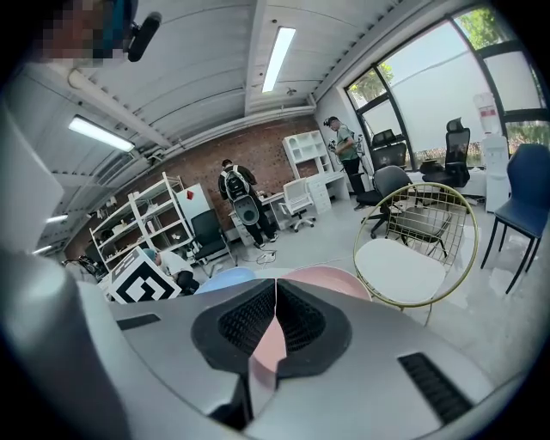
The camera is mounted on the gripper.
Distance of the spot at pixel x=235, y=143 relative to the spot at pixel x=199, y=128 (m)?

Close to 0.92 meters.

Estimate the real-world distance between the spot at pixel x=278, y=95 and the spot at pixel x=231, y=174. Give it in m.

They're about 2.25 meters apart.

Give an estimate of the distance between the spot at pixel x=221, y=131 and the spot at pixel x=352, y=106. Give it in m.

That's roughly 2.95 meters.

